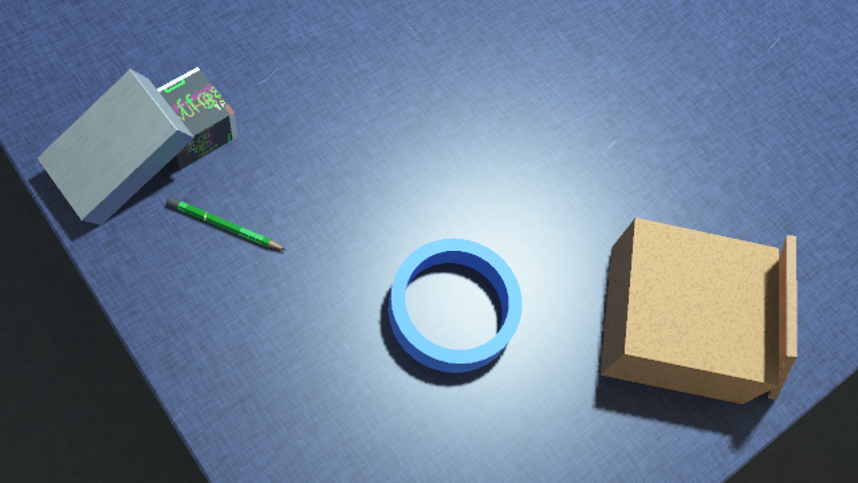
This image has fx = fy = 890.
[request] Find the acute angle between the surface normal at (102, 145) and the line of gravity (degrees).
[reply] 27
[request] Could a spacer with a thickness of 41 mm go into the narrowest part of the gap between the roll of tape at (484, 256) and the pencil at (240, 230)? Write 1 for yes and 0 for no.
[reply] 1
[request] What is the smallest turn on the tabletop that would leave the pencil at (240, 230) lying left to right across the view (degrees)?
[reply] 22
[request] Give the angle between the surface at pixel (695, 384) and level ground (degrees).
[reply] 90
